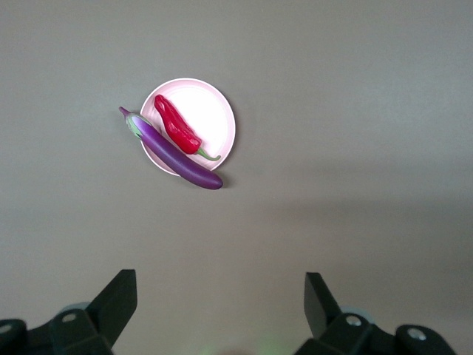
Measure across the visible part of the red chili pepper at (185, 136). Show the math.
True size ~ 15.1 cm
Opposite edges: (154, 103), (206, 158)
Apparent size = sqrt((206 - 154)**2 + (158 - 103)**2) = 76 px
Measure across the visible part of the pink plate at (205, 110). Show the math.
True size ~ 18.8 cm
Opposite edges: (158, 86), (231, 146)
Apparent size = sqrt((231 - 158)**2 + (146 - 86)**2) = 94 px
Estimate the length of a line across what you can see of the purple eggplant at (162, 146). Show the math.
True size ~ 22.1 cm
Opposite edges: (125, 117), (215, 189)
Apparent size = sqrt((215 - 125)**2 + (189 - 117)**2) = 115 px
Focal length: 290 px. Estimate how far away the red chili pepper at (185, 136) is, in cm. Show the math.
Distance = focal length * true size / apparent size = 290 * 15.1 / 76 = 57.6 cm
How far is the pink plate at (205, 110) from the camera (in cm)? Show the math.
Distance = focal length * true size / apparent size = 290 * 18.8 / 94 = 58.0 cm
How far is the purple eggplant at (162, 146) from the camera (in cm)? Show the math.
Distance = focal length * true size / apparent size = 290 * 22.1 / 115 = 55.7 cm
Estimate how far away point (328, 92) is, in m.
0.583
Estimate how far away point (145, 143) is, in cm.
56.0
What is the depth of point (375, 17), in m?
0.557
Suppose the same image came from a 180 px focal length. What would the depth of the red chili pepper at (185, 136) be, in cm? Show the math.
Distance = focal length * true size / apparent size = 180 * 15.1 / 76 = 35.8 cm
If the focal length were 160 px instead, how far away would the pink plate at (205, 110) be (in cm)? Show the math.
Distance = focal length * true size / apparent size = 160 * 18.8 / 94 = 32.0 cm
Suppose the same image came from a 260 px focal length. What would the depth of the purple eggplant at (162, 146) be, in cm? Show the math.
Distance = focal length * true size / apparent size = 260 * 22.1 / 115 = 50.0 cm
